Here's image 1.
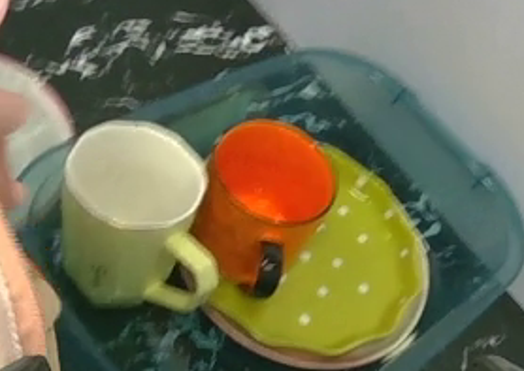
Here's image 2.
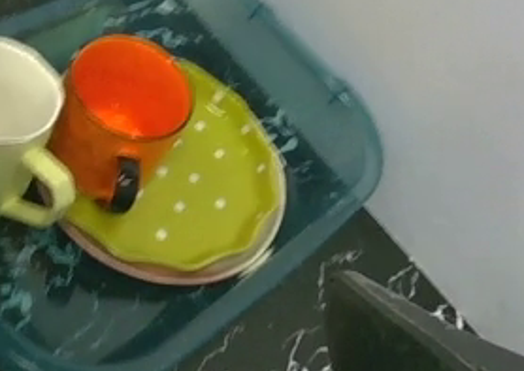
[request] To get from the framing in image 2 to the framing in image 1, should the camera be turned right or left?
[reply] Left.
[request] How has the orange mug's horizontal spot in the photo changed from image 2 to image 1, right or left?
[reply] Right.
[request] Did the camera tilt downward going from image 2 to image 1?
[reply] No.
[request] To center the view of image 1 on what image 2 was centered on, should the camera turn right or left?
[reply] Right.
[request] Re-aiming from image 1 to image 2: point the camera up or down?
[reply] Down.
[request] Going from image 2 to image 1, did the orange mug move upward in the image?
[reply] No.
